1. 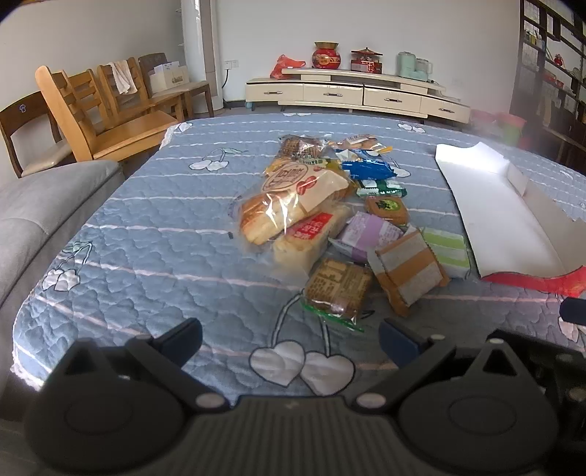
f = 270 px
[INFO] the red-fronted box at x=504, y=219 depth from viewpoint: 0.284 m
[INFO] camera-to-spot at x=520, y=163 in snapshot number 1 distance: 0.458 m
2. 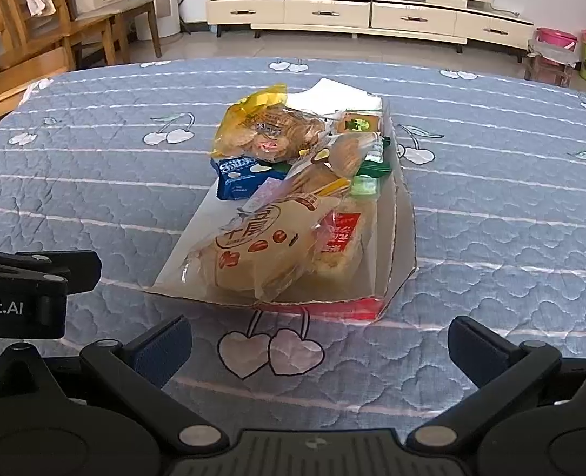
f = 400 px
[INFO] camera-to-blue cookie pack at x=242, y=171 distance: 0.325 m
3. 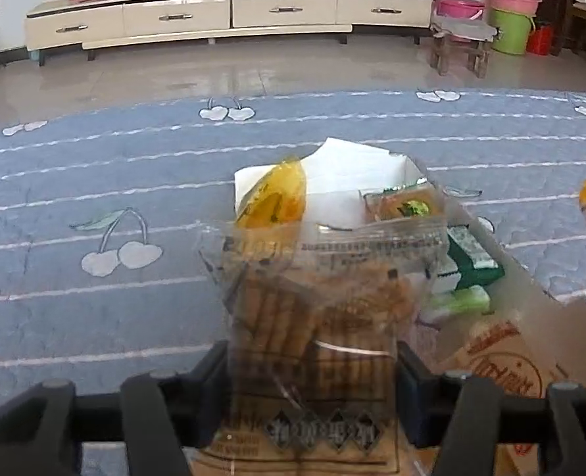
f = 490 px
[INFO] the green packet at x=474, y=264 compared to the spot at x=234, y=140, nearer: The green packet at x=474, y=264
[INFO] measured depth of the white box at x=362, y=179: 0.424 m
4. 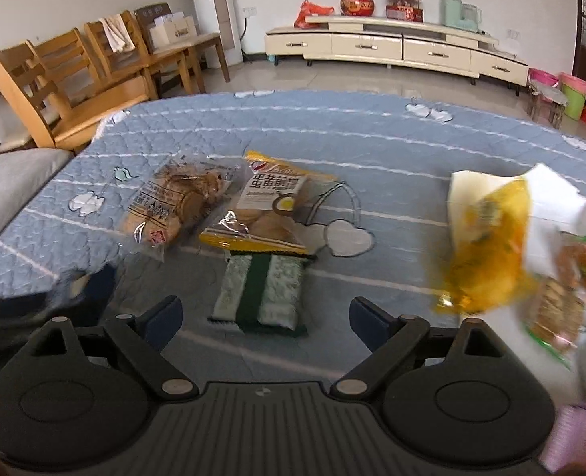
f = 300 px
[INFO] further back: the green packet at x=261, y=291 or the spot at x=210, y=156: The spot at x=210, y=156
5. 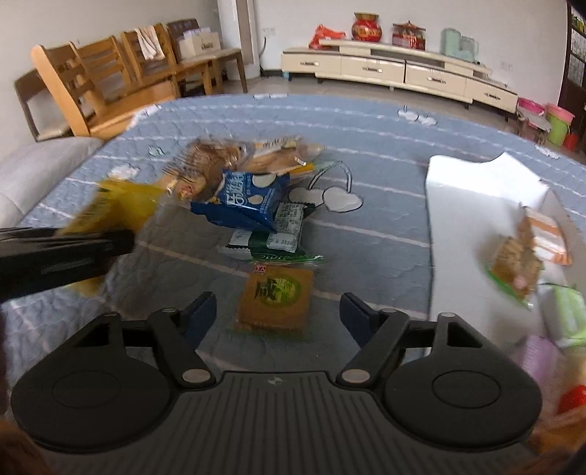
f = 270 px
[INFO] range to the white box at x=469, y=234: 0.182 m
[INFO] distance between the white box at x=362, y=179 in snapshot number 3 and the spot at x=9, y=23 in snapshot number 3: 2.781 m
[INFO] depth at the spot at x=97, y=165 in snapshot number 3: 0.478 m
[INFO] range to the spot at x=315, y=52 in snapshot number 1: 2.042 m
